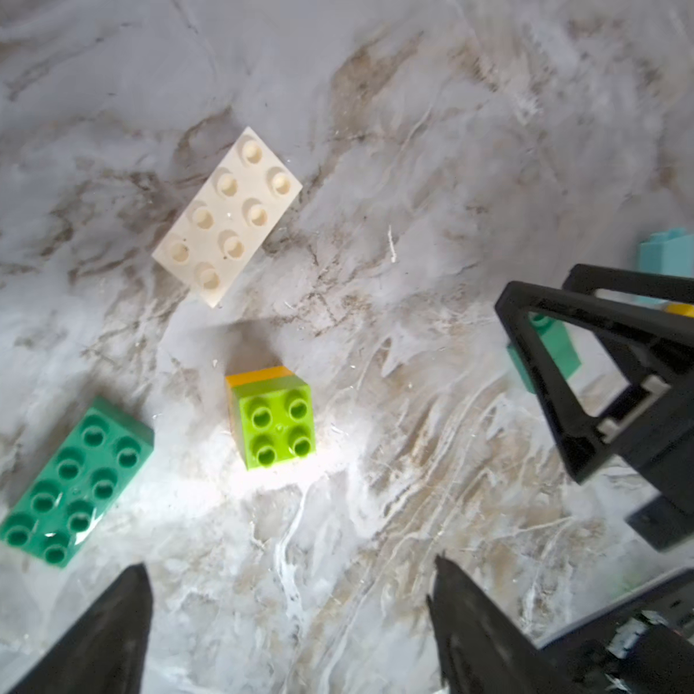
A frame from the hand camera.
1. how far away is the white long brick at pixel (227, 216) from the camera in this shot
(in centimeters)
approximately 16cm
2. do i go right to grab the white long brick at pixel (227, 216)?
nope
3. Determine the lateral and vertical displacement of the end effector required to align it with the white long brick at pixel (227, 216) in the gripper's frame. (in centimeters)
left by 3cm and up by 7cm
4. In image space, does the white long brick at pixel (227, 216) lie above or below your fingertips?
above
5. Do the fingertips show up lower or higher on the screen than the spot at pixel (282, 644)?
higher
